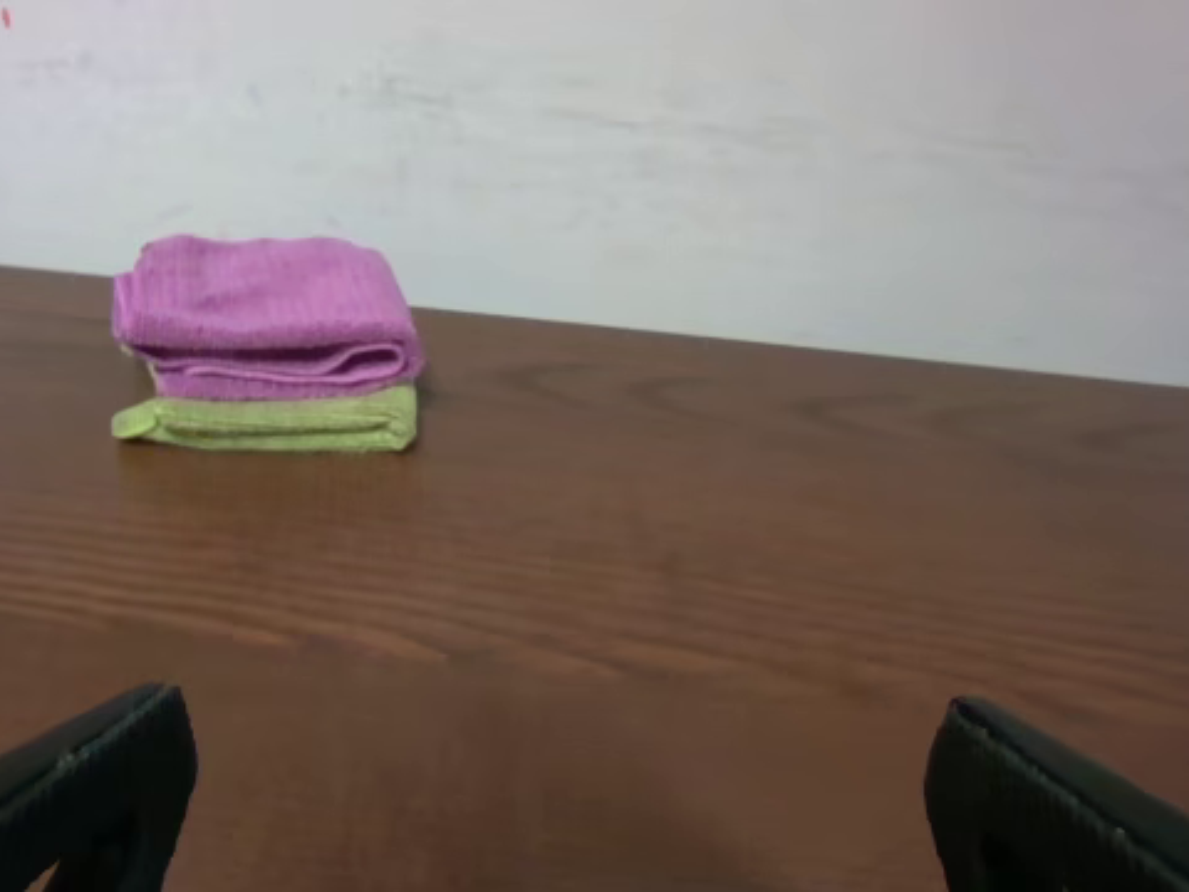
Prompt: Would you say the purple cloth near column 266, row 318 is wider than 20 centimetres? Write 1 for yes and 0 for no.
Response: 0

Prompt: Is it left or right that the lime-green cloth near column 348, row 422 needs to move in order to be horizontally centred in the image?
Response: right

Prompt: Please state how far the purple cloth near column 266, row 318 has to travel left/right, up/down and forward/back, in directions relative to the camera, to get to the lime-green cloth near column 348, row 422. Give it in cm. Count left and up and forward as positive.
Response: (-4, -6, 1)

